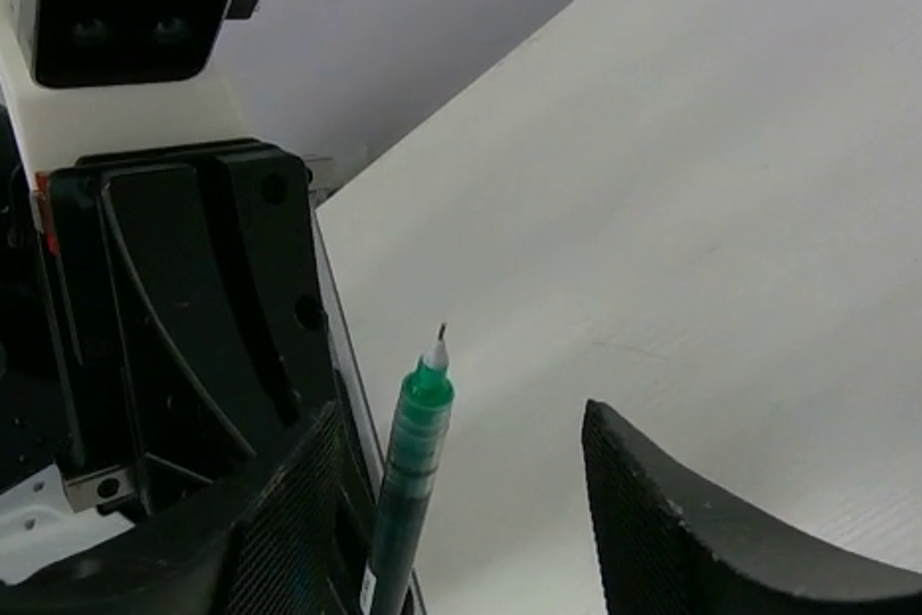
1. does the gripper need to shift left to line up with the green pen at pixel [396, 523]
True or false?
true
